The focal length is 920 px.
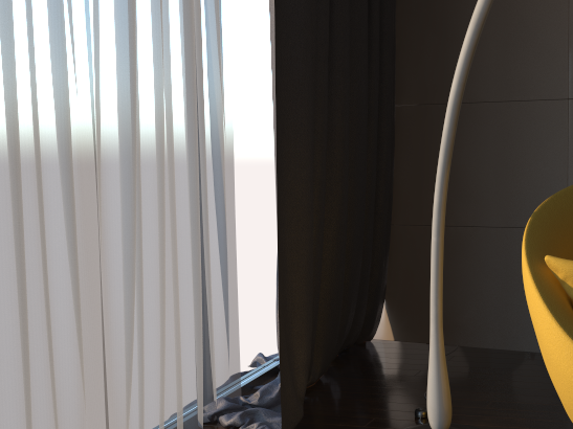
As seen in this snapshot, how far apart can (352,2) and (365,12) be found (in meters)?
0.08

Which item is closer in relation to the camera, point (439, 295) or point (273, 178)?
point (439, 295)

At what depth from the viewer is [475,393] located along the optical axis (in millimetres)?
4096

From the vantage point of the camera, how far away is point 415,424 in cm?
365

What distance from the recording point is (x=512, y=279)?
16.4 ft

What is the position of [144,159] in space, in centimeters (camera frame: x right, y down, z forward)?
(-48, -19, 337)

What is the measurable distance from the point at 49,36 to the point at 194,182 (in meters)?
0.97

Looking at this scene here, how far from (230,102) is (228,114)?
6cm

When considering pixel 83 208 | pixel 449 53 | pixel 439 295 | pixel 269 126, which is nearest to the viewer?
pixel 83 208

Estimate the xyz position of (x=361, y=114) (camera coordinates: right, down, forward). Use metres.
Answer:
(0.38, -0.50, 4.61)

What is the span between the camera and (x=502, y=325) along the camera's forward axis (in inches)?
199

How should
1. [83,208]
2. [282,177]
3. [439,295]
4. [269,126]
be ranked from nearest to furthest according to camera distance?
[83,208], [439,295], [282,177], [269,126]

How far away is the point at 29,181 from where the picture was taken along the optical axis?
2735 mm

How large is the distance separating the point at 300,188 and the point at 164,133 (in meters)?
0.56

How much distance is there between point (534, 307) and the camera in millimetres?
2797

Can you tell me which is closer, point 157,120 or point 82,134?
point 82,134

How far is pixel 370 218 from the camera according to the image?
16.2ft

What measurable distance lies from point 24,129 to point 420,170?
297 centimetres

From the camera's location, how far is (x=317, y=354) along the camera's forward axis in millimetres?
4354

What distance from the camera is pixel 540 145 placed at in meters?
4.88

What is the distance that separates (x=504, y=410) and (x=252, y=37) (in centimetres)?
211

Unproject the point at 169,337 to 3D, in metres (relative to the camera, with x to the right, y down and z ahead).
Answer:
(-0.42, 0.46, 3.51)

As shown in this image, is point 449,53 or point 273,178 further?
point 449,53
